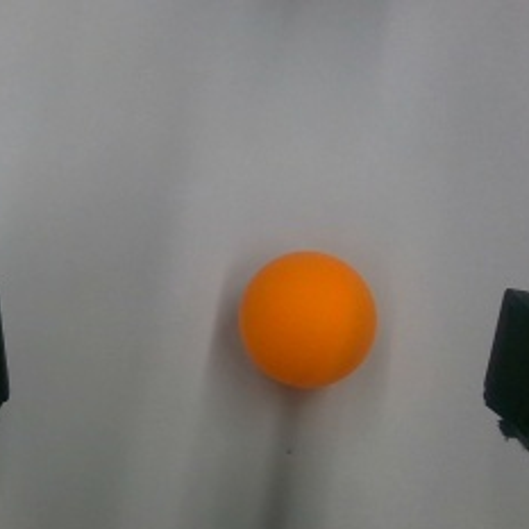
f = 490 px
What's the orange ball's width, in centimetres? 3.9 cm
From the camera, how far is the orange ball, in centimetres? 13.6 cm
